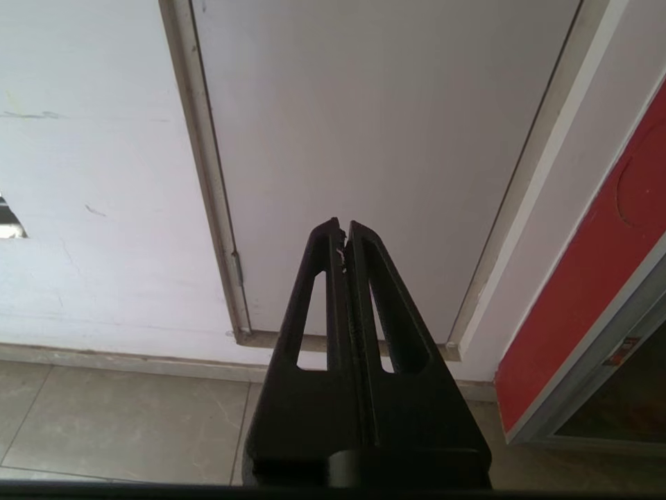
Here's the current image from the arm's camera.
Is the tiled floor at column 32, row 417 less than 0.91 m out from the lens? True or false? False.
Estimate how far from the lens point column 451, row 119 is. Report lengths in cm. Depth: 70.9 cm.
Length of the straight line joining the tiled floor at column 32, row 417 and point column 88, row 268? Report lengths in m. Straight line: 0.535 m.
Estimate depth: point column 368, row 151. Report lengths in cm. Approximately 75.7 cm.
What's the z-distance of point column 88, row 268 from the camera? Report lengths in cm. Somewhere near 95.9 cm.
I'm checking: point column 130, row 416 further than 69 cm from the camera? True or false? True.
